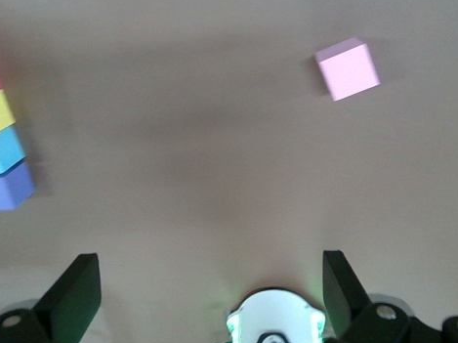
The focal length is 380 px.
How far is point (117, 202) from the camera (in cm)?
67.9
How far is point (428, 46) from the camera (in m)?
0.54
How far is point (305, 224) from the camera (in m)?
0.66
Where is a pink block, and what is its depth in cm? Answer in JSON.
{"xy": [346, 64], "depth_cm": 49.9}
